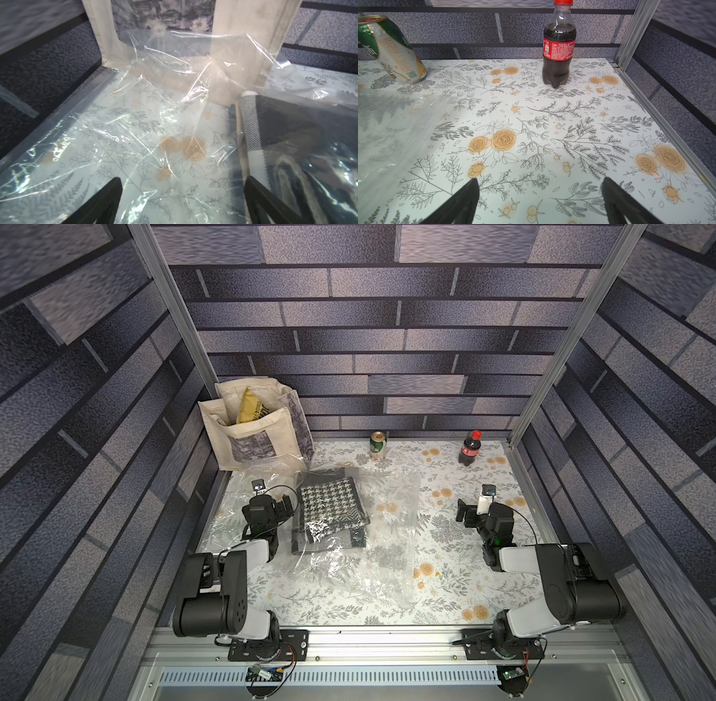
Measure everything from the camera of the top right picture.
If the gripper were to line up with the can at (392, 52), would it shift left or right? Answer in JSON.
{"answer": "left"}
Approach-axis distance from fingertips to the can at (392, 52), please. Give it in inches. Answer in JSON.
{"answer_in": 8.2}
